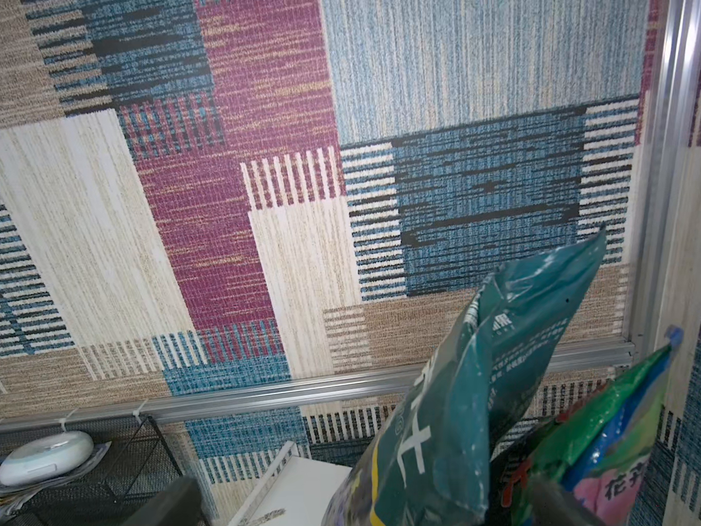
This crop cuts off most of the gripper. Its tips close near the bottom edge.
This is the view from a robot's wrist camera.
Along the line the hand is pointing, how far ahead of the fingertips does the bag at <411, 497> lie in cm? Return JSON.
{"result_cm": 4.9}
Lateral offset direction of the bag at <411, 497> relative to the TCP: left or right? Return JSON.
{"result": "right"}
